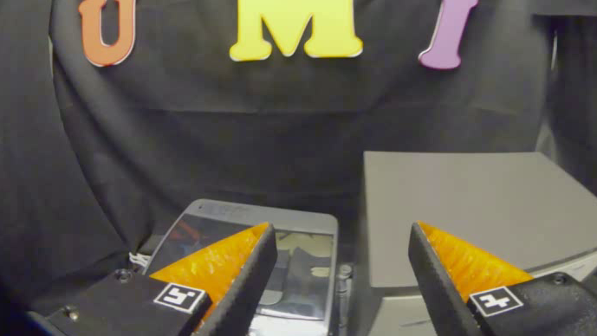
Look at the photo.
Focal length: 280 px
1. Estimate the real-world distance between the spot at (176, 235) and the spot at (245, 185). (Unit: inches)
16.2 inches.
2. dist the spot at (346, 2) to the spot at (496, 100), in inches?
21.5 inches.
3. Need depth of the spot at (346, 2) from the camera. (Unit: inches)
22.5 inches.
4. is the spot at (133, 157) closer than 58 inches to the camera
Yes.
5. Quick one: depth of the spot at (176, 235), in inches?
21.7 inches.
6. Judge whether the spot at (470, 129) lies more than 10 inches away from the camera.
Yes.
